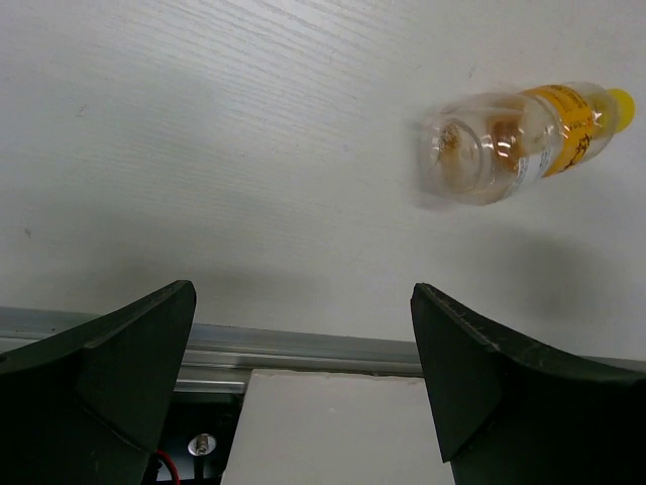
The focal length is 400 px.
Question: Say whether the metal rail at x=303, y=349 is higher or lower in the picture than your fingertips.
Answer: lower

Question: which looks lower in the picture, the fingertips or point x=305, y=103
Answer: the fingertips

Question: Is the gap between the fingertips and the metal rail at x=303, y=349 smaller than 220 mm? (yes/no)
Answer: yes

